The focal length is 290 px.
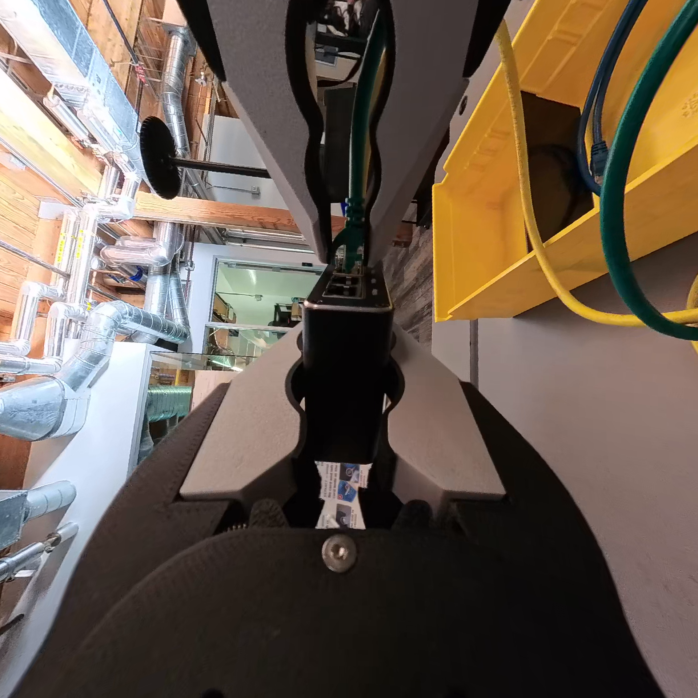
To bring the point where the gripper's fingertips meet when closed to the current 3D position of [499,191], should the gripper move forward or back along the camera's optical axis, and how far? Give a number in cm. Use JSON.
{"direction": "forward", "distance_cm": 26.5}

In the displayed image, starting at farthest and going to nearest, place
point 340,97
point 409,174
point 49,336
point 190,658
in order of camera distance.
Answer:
point 49,336, point 340,97, point 409,174, point 190,658

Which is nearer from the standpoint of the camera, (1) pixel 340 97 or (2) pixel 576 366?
(2) pixel 576 366

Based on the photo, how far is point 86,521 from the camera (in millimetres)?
2337

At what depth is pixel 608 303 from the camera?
26.5 cm

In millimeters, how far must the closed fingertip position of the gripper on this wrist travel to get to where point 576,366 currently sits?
268

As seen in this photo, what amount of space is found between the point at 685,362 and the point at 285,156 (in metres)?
0.292

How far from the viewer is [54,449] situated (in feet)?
7.806

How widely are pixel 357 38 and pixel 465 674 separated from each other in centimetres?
352.8

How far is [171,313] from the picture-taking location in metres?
3.419

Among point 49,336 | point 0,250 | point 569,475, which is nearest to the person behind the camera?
point 569,475

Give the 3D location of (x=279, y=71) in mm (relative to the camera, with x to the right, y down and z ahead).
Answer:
(-19, -74, 78)

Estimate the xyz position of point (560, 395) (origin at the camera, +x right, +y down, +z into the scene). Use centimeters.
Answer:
(22.2, 4.9, 30.7)

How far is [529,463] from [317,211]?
0.099 m

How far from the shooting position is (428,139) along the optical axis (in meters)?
0.086

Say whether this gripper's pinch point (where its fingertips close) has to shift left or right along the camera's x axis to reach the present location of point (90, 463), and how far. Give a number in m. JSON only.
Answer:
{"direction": "left", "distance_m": 2.111}

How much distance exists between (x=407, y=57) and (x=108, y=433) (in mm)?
3205

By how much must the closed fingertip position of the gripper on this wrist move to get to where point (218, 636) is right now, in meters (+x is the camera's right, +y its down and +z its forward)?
(-0.018, 0.055, -0.111)

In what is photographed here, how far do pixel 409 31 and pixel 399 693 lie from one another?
0.412 ft

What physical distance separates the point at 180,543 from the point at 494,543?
0.193 feet

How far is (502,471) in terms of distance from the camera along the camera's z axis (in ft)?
0.219

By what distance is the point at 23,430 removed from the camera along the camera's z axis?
1979 mm

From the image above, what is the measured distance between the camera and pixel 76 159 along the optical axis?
229.4cm

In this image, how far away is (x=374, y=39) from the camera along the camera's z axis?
0.091m

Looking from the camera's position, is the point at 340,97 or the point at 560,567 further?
the point at 340,97

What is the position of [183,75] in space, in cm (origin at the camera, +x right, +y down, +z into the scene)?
(-191.4, -316.4, 339.2)
